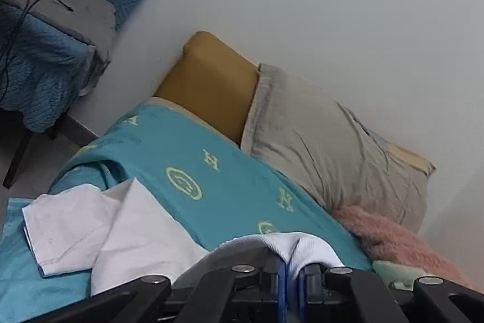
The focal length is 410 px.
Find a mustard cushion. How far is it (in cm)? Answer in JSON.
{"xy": [210, 82], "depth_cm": 111.7}
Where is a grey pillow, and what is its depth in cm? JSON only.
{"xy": [332, 154], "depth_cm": 115.2}
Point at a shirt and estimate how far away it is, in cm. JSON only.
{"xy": [111, 231], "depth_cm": 42.2}
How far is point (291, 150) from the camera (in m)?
1.098
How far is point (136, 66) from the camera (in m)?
1.234
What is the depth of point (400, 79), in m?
1.350
